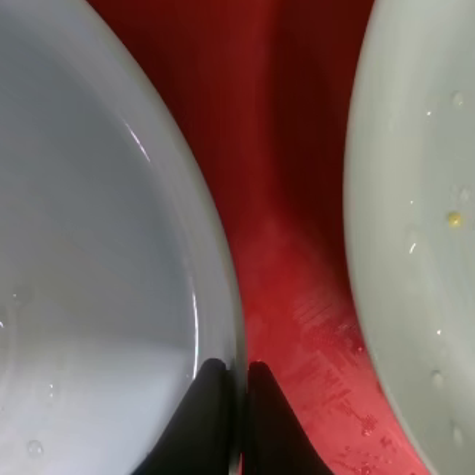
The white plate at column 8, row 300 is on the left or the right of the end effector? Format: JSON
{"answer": "left"}
